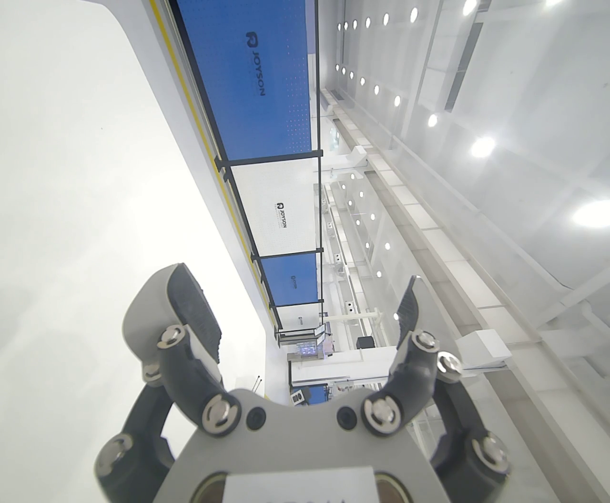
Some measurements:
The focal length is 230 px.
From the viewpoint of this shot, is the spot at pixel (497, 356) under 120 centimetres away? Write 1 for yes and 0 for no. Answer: 0
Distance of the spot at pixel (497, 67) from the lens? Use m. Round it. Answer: Close to 2.60 metres.
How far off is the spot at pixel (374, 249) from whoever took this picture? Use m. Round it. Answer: Around 5.89 metres.
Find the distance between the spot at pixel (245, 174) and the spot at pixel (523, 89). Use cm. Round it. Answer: Roughly 336 centimetres in a straight line.
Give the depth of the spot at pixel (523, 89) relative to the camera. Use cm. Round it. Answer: Somewhere near 238 centimetres.
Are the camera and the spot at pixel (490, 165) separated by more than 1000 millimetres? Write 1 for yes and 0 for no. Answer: 1
